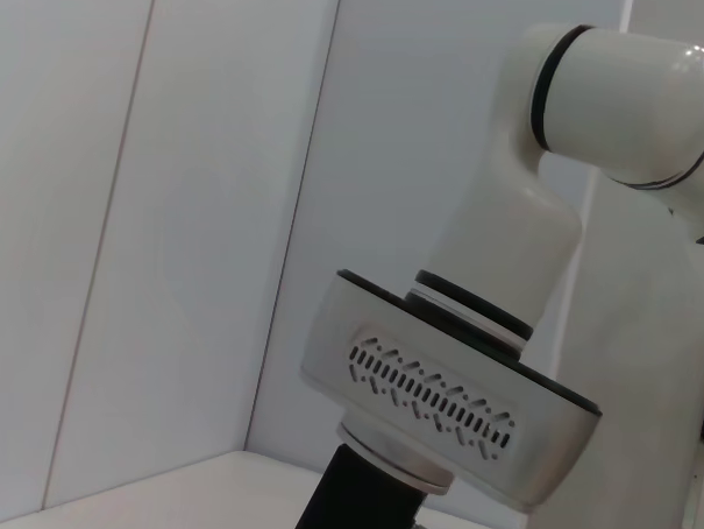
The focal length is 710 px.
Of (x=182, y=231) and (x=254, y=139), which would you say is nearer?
(x=182, y=231)

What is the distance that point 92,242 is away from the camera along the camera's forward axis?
0.64 meters

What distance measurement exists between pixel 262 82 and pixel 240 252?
0.21 metres

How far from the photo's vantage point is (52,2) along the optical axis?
551 mm

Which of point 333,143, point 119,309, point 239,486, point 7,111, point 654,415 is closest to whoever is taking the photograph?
point 7,111

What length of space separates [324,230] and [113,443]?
0.42m

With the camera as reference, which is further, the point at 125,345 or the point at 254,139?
the point at 254,139

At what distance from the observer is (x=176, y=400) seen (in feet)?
2.71

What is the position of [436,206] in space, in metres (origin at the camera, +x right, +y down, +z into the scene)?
(0.115, -0.078, 0.958)

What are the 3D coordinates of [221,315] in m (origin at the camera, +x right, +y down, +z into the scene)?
(-0.163, 0.064, 0.888)

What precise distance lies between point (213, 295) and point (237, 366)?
0.14 m

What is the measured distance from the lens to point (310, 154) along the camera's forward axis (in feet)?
3.35

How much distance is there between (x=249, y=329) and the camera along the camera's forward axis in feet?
3.18

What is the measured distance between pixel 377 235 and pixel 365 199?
5.4 centimetres

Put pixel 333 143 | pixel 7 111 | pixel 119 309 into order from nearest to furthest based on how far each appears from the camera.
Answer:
pixel 7 111 < pixel 119 309 < pixel 333 143

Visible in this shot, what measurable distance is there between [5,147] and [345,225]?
529 millimetres

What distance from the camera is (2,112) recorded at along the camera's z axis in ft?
1.73

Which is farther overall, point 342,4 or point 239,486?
point 342,4

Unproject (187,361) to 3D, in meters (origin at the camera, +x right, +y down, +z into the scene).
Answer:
(-0.193, 0.114, 0.834)

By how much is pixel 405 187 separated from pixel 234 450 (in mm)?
437

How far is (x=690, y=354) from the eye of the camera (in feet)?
5.62

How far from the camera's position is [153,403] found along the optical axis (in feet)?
2.57

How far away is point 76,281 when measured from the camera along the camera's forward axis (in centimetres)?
63.2
